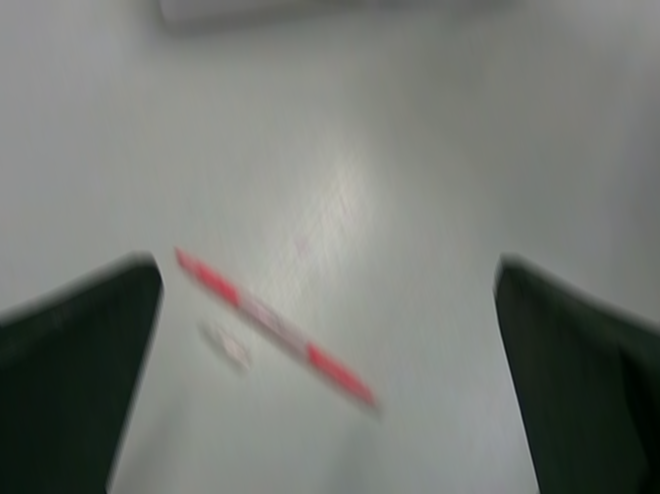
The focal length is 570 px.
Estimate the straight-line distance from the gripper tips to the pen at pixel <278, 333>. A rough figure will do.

0.18 metres.

